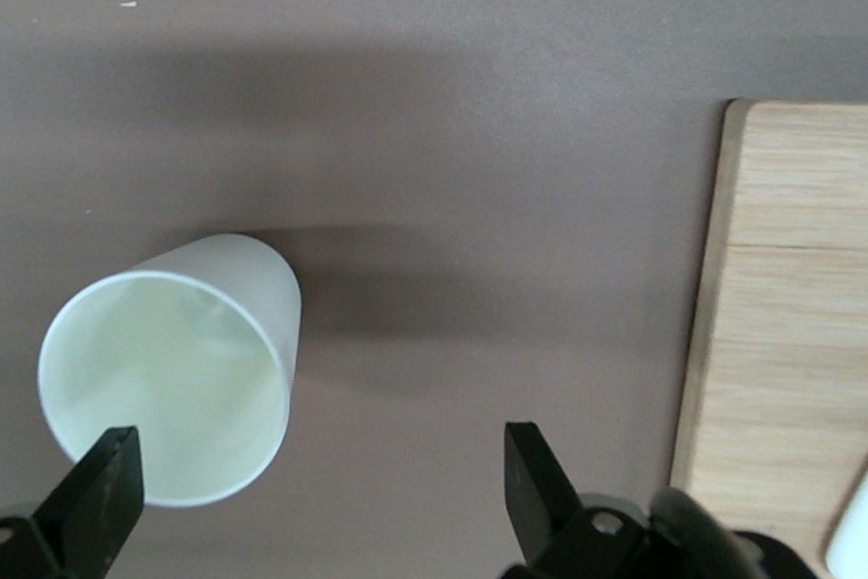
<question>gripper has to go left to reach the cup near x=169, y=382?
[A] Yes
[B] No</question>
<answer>[A]</answer>
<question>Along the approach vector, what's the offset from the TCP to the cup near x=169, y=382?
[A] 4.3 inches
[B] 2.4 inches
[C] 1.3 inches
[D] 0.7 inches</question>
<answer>[B]</answer>
